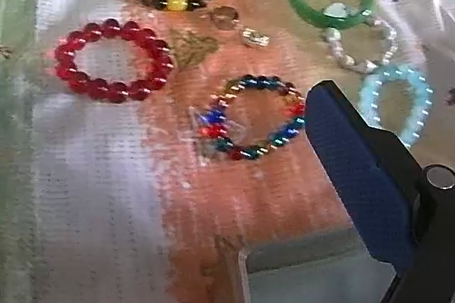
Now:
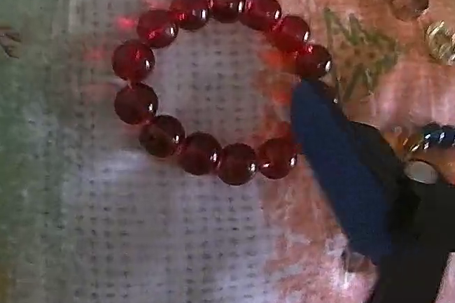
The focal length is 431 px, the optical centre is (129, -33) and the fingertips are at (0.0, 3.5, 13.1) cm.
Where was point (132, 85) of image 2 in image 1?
[64, 63]
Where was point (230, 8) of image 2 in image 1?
[114, 30]
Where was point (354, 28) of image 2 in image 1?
[190, 36]
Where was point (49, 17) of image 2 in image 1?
[26, 40]
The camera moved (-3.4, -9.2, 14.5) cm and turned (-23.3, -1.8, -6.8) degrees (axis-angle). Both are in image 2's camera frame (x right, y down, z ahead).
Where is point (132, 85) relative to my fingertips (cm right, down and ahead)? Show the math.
Match in image 1: (64, 63)
Lens distortion: small
Corrected for the turn = (64, 63) rotated by (23.3, 1.8, 6.8) degrees = (78, -122)
Shift in y = -122 - 85 = -207 px
Pixels from centre = -122 - (-33) = -89 px
Depth = (focal length * move down - pixels from centre * move ahead) / shift = (431 * (-9.2) - (-89) * 14.5) / (-207) = (-3965.2 - (-1290.5)) / (-207) = -2674.7 / (-207) = 12.9 cm
Right of the camera = (x - centre x) * depth / focal length = (132 - 129) * 12.9 / 431 = 0.1 cm
Down from the camera = (y - centre y) * depth / focal length = (85 - (-33)) * 12.9 / 431 = 3.5 cm
Offset = (right, down, depth) - fingertips = (0.1, 3.5, 12.9) - (0.0, 3.5, 13.1) = (0.1, 0.0, -0.2) cm
Between the fingers? yes
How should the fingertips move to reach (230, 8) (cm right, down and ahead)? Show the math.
Match in image 1: (114, 30)
Lens distortion: small
Corrected for the turn = (114, 30) rotated by (23.3, 1.8, 6.8) degrees = (131, -149)
Shift in y = -149 - 8 = -157 px
Pixels from centre = -149 - (-33) = -116 px
Depth = (focal length * move down - pixels from centre * move ahead) / shift = (431 * (-9.2) - (-116) * 14.5) / (-157) = (-3965.2 - (-1682)) / (-157) = -2283.2 / (-157) = 14.5 cm
Right of the camera = (x - centre x) * depth / focal length = (230 - 129) * 14.5 / 431 = 3.4 cm
Down from the camera = (y - centre y) * depth / focal length = (8 - (-33)) * 14.5 / 431 = 1.4 cm
Offset = (right, down, depth) - fingertips = (3.4, 1.4, 14.5) - (0.0, 3.5, 13.1) = (3.4, -2.1, 1.4) cm
Between the fingers? no
